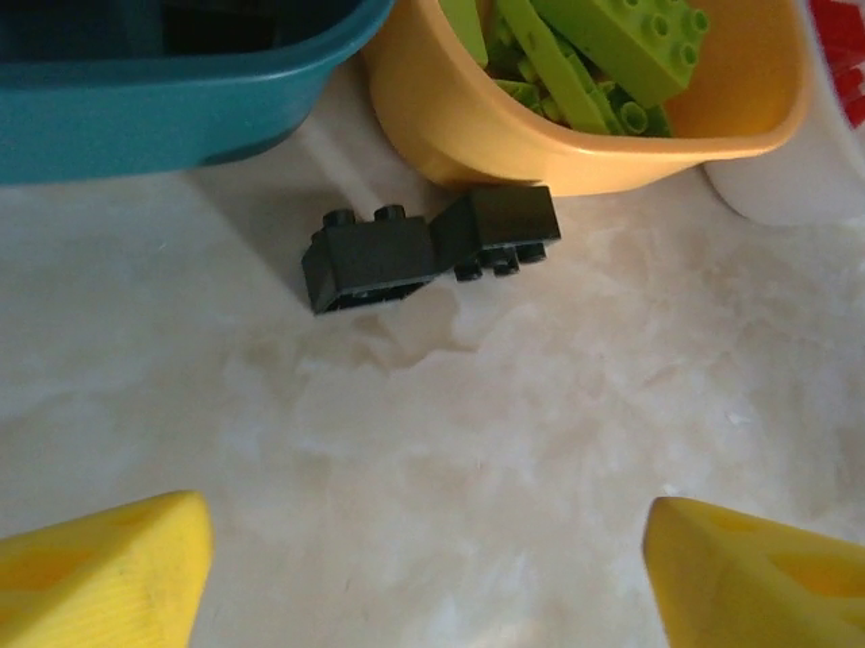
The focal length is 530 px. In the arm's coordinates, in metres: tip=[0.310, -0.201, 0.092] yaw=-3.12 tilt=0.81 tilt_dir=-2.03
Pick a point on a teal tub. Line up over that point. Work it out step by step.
Teal tub: at (162, 128)
Spot straight below the gripper: (316, 494)
Gap right in the image: about -0.052 m
Gap up in the image: about 0.084 m
Image right, in the arm's axes = (cos(yaw), sin(yaw)) = (cos(-3.12), sin(-3.12)) = (-1.000, -0.022)
Image up, in the arm's axes = (-sin(yaw), cos(yaw)) = (0.022, -1.000)
Move = gap right * image right + gap up * image up = -0.052 * (-1.000, -0.022) + 0.084 * (0.022, -1.000) = (0.054, -0.083) m
Target = tip + move = (0.310, -0.201) + (0.054, -0.083) = (0.364, -0.284) m
Distance to move = sqrt(0.054^2 + (-0.083)^2) = 0.099 m
Lined up before moving (within 0.02 m)? 0.099 >= 0.02, so no
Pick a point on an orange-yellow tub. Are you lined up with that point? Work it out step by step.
Orange-yellow tub: at (583, 151)
Spot straight below the gripper: (316, 494)
Gap right in the image: about 0.049 m
Gap up in the image: about 0.091 m
Image right, in the arm's axes = (cos(yaw), sin(yaw)) = (cos(-3.12), sin(-3.12)) = (-1.000, -0.022)
Image up, in the arm's axes = (-sin(yaw), cos(yaw)) = (0.022, -1.000)
Move = gap right * image right + gap up * image up = 0.049 * (-1.000, -0.022) + 0.091 * (0.022, -1.000) = (-0.047, -0.092) m
Target = tip + move = (0.310, -0.201) + (-0.047, -0.092) = (0.263, -0.293) m
Distance to move = sqrt((-0.047)^2 + (-0.092)^2) = 0.103 m
Lined up (within 0.02 m)? 0.103 >= 0.02, so no
